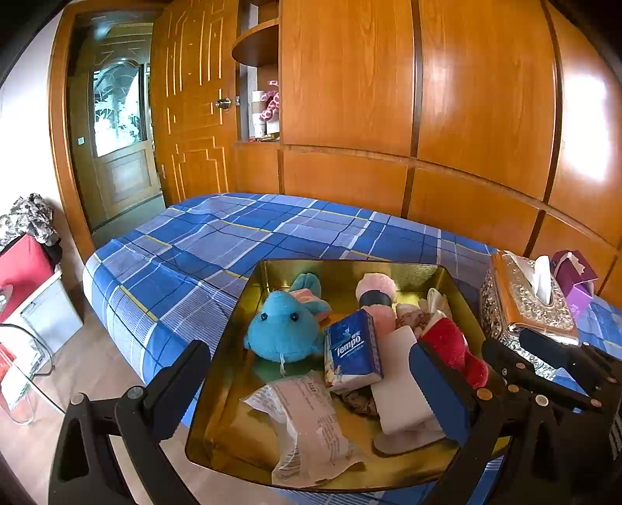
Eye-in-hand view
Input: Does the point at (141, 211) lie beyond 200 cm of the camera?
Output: yes
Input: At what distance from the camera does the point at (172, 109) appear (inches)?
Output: 46.5
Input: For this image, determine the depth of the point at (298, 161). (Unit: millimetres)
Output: 662
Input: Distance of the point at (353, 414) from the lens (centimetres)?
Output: 20.2
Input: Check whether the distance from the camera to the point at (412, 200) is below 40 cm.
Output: no
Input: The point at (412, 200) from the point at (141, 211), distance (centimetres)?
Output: 344.8
